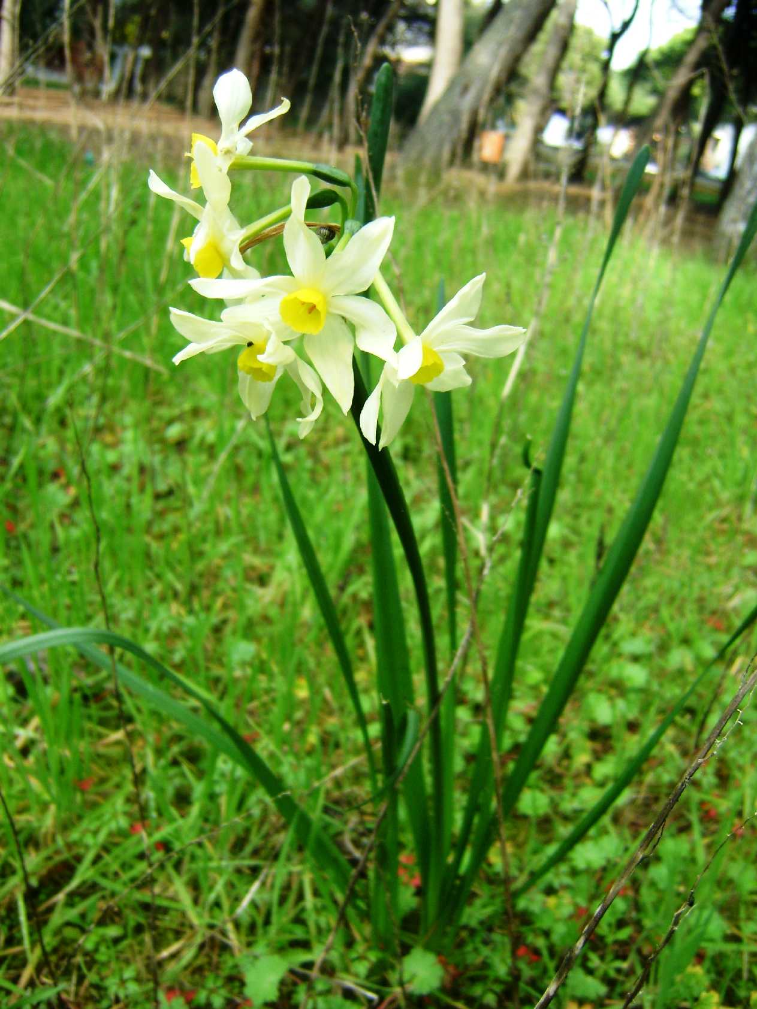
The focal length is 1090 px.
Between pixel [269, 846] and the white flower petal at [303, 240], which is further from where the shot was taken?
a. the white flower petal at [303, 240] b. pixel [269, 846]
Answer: b. pixel [269, 846]
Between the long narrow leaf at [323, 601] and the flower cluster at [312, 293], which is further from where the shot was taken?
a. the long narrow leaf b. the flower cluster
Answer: a. the long narrow leaf
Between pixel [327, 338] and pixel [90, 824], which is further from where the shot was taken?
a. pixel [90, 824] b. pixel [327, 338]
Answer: a. pixel [90, 824]
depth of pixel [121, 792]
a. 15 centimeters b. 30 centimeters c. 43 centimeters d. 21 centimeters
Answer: b. 30 centimeters
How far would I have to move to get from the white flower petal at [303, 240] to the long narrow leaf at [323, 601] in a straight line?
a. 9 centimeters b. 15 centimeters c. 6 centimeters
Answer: a. 9 centimeters
